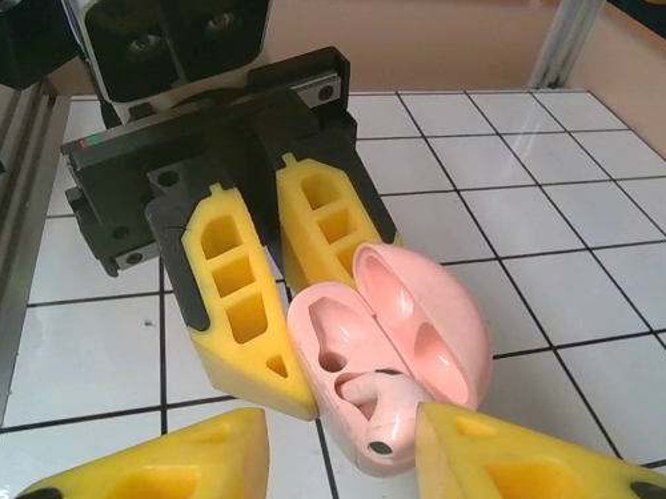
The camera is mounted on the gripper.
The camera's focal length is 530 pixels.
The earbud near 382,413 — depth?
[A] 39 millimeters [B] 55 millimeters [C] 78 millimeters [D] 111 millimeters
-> D
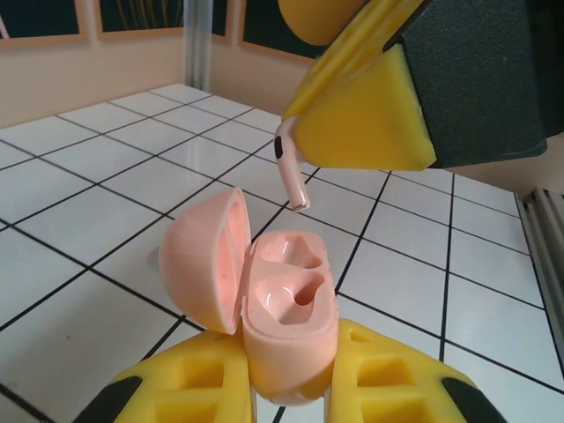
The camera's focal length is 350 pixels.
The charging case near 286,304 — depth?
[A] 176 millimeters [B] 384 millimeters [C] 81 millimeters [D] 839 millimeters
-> C
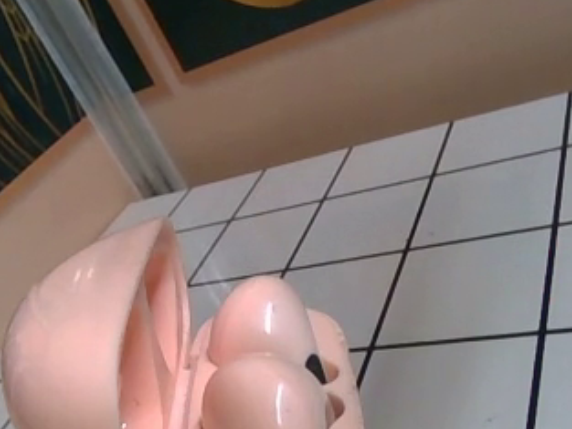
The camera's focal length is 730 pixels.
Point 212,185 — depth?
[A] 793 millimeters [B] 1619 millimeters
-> A
